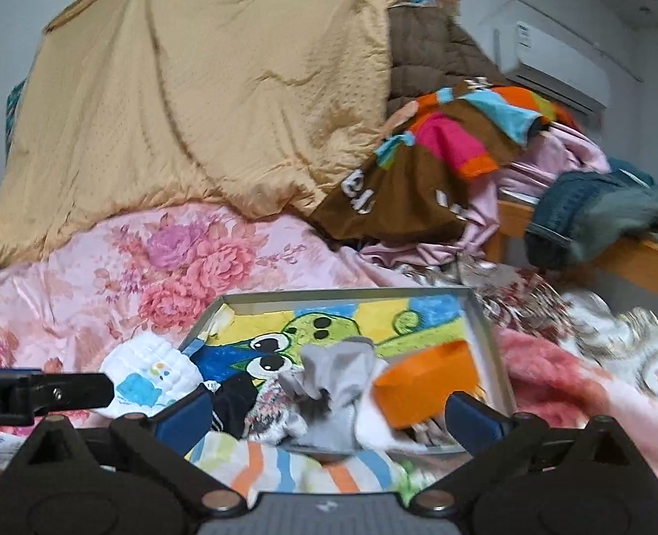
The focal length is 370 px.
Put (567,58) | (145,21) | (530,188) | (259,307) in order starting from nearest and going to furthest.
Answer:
(259,307)
(530,188)
(145,21)
(567,58)

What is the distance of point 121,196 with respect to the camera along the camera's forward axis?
2.427 feet

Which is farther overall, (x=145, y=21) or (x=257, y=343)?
(x=145, y=21)

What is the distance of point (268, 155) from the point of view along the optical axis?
0.917 meters

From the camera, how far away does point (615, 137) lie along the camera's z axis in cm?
172.9

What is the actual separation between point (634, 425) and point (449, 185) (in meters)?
0.488

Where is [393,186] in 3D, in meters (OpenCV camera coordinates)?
(0.118, -0.150, 0.654)

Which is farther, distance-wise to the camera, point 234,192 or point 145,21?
point 145,21

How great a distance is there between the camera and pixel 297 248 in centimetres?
72.5

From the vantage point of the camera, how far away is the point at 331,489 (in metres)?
0.177

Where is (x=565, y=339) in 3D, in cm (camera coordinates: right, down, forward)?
(24.2, 6.7, 31.2)

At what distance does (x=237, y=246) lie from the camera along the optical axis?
0.731 metres

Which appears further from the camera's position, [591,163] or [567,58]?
[567,58]

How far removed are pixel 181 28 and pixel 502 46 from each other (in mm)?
1341

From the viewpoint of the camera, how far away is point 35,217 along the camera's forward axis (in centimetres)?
71.4

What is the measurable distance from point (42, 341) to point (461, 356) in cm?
55.4

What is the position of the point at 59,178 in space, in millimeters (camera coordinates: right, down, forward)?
(-736, -269, 786)

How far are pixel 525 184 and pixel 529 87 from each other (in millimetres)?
1279

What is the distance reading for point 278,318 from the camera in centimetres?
49.8

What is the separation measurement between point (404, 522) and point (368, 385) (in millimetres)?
250

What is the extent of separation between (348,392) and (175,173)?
72.4 cm

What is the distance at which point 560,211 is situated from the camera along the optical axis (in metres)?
0.402

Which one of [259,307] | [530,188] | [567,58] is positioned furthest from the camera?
[567,58]
